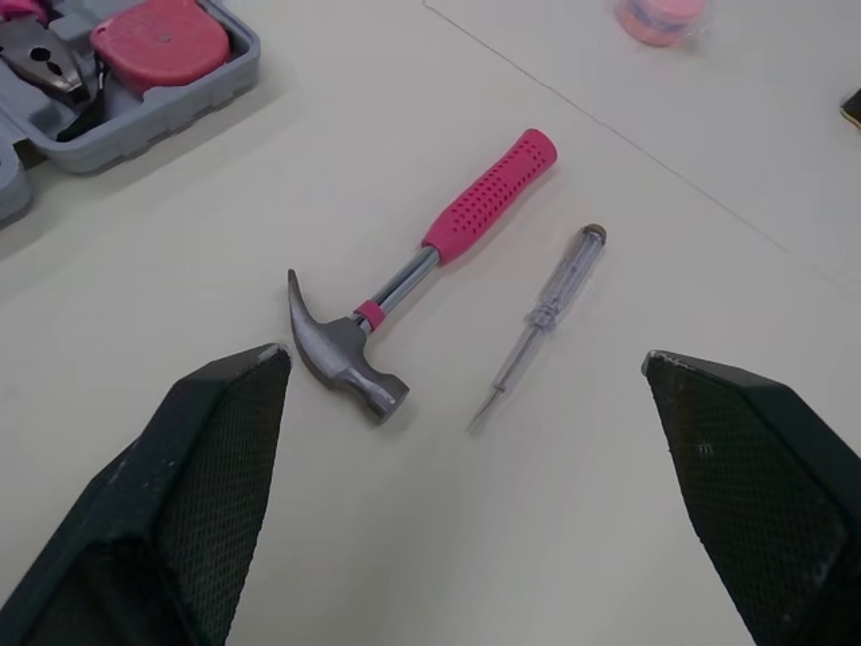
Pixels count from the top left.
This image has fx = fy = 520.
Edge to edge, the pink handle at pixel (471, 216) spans 0.021 m.
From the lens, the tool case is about 0.230 m away.
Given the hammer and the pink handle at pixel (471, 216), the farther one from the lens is the pink handle.
